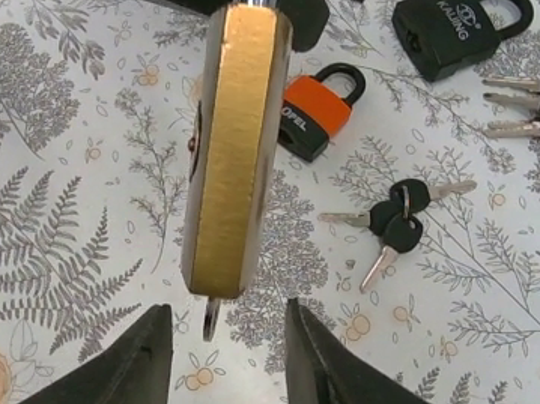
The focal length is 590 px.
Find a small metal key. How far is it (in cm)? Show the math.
Pixel: (402, 235)
Edges: (364, 292), (414, 217)
Apparent size = sqrt((414 - 364)^2 + (292 - 217)^2) = 90 px
Physical size: about 5.5 cm
Depth = focal length * physical size / apparent size = 590 * 5.5 / 90 = 36.1 cm
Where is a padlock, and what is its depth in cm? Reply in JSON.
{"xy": [445, 29], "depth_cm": 37.3}
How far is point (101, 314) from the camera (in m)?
0.357
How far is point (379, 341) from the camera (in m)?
0.342
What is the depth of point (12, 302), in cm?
36.3
